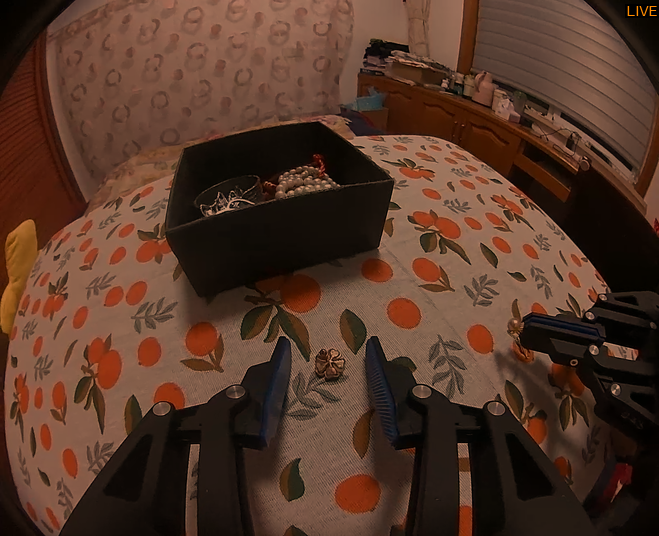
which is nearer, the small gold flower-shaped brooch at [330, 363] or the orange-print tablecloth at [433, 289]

the small gold flower-shaped brooch

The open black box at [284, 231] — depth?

13.4 centimetres

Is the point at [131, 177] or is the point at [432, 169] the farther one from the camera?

the point at [131, 177]

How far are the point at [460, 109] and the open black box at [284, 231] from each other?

153.6 centimetres

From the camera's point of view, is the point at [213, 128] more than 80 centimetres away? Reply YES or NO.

YES

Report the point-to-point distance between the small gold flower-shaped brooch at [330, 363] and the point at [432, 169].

27.1 centimetres

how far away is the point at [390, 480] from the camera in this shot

8.8 centimetres

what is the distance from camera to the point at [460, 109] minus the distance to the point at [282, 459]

96.5 centimetres

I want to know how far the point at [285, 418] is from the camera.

10.8 centimetres

